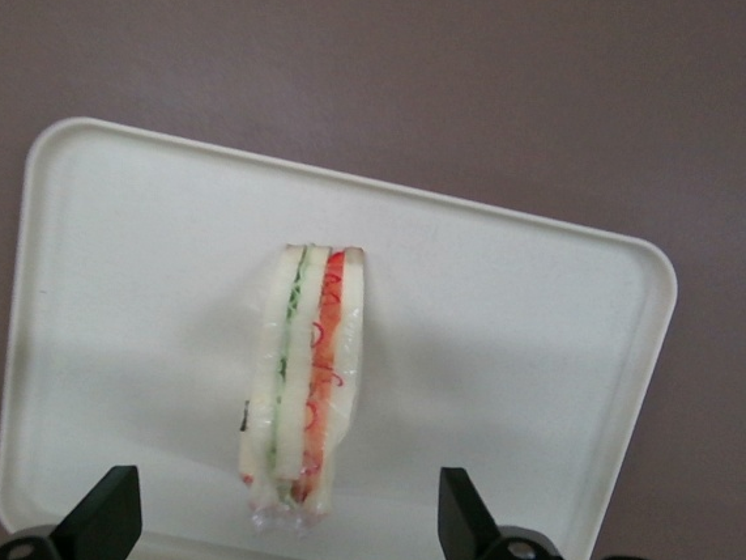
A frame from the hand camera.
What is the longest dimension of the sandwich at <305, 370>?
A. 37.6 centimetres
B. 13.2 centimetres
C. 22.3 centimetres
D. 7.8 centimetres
B. 13.2 centimetres
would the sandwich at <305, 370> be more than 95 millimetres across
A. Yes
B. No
B. No
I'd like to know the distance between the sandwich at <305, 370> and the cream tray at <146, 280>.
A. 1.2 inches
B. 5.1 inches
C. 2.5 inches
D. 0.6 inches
B. 5.1 inches
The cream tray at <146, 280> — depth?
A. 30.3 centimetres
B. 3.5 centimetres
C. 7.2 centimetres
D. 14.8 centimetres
A. 30.3 centimetres
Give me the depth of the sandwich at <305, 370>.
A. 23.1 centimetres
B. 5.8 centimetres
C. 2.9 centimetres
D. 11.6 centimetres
A. 23.1 centimetres
